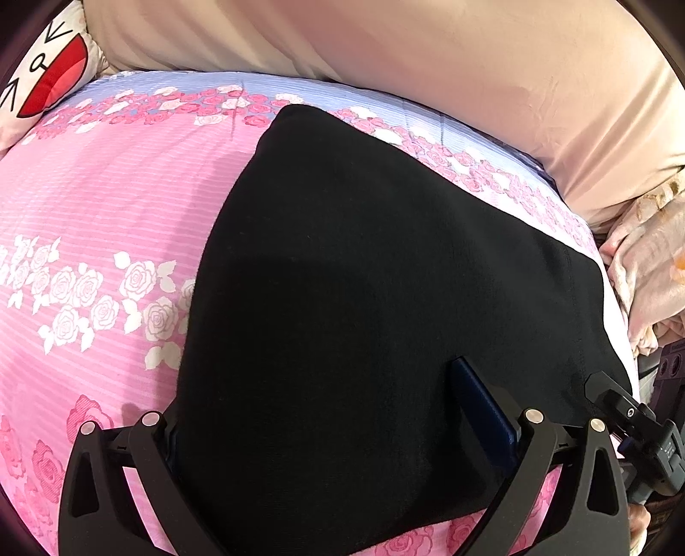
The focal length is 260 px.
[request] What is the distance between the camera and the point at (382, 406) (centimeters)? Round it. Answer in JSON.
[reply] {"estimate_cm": 9}
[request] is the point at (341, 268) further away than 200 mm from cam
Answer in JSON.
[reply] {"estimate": false}
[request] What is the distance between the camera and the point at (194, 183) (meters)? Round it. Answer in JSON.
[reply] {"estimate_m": 0.16}
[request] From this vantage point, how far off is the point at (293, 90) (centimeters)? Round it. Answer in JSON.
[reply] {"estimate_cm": 30}
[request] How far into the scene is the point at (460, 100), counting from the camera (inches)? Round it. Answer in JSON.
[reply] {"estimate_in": 12}
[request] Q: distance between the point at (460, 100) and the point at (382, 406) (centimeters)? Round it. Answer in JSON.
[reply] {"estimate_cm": 43}
